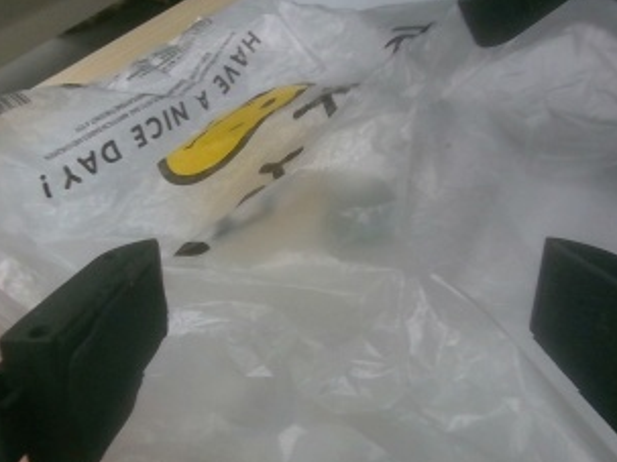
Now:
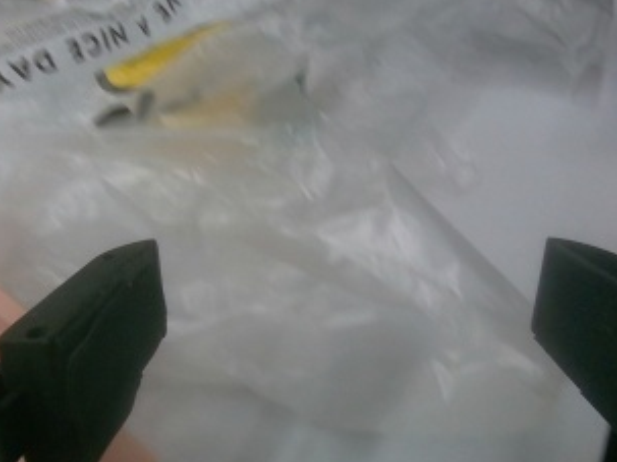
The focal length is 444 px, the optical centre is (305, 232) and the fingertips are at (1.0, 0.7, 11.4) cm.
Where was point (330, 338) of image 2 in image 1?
out of view
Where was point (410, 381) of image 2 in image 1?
out of view
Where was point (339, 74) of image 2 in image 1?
[409, 161]
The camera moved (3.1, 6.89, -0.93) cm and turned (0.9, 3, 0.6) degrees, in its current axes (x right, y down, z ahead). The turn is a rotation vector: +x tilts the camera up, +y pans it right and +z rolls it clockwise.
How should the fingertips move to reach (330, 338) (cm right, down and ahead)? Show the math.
Same point in image 1: out of view, so can't triangulate
Depth by eye: about 19.6 cm
Right of the camera = (x - centre x) * depth / focal length = (330 - 305) * 19.6 / 444 = 1.1 cm
Down from the camera = (y - centre y) * depth / focal length = (338 - 232) * 19.6 / 444 = 4.7 cm
Offset = (right, down, depth) - fingertips = (1.1, 4.7, 19.6) - (1.0, 0.7, 11.4) = (0.1, 4.0, 8.2) cm
Would the fingertips close on that exact spot? no
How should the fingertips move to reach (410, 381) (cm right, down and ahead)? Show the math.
Same point in image 1: out of view, so can't triangulate
Depth by eye: about 18.4 cm
Right of the camera = (x - centre x) * depth / focal length = (410 - 305) * 18.4 / 444 = 4.4 cm
Down from the camera = (y - centre y) * depth / focal length = (381 - 232) * 18.4 / 444 = 6.2 cm
Offset = (right, down, depth) - fingertips = (4.4, 6.2, 18.4) - (1.0, 0.7, 11.4) = (3.4, 5.5, 7.0) cm
Would the fingertips close on that exact spot? no
